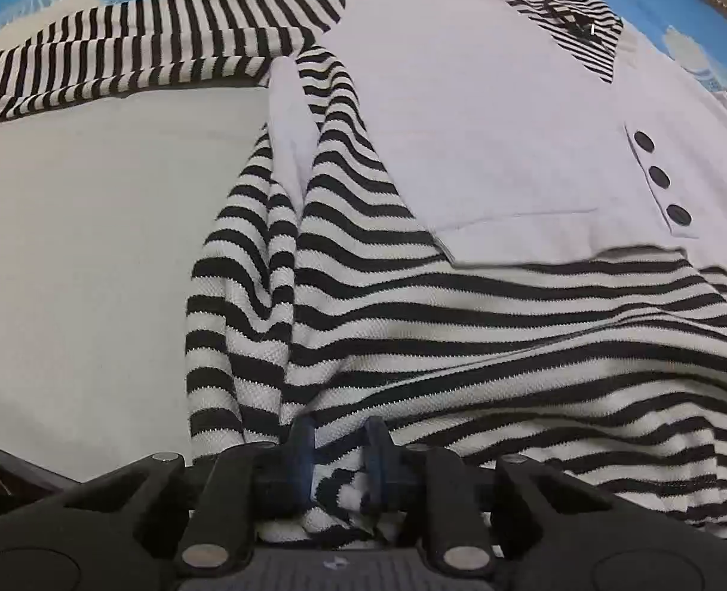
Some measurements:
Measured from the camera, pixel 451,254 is 20.8 cm away.
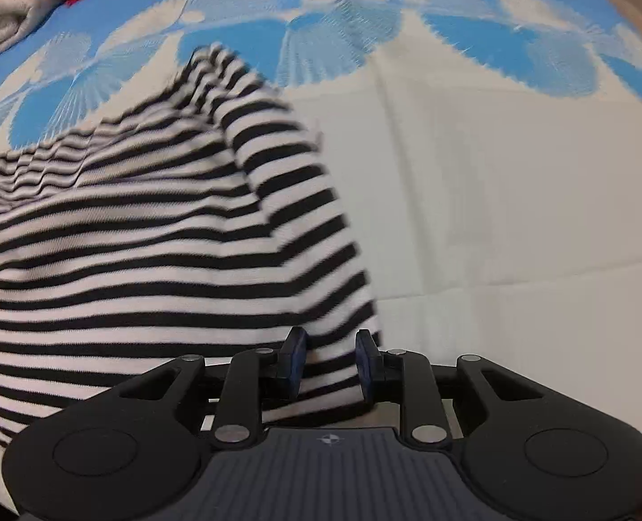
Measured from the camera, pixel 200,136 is 19.7 cm away.
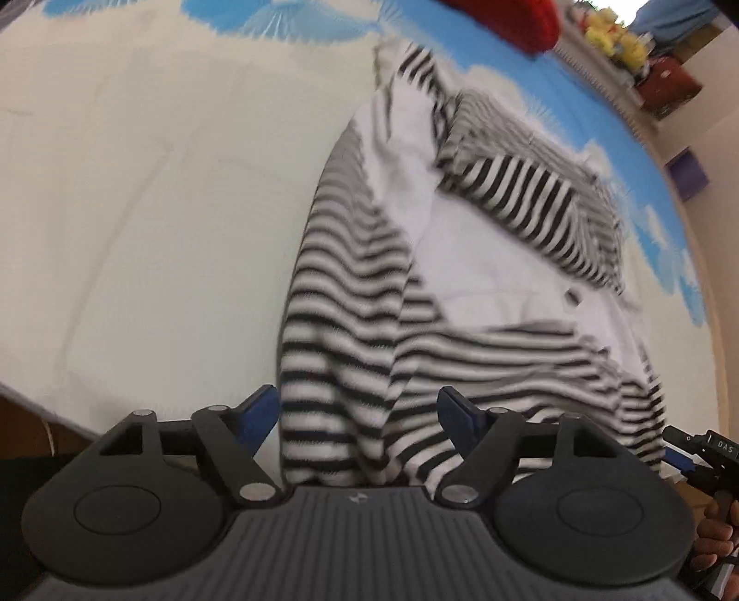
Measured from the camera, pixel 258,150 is 23.8 cm away.
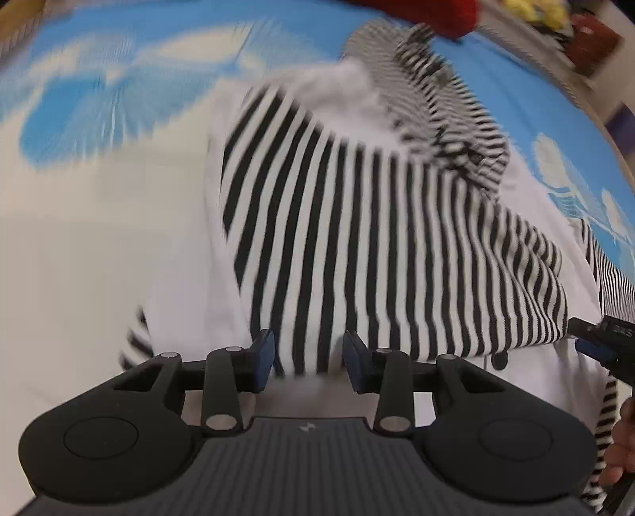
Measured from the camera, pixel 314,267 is 19.7 cm away.
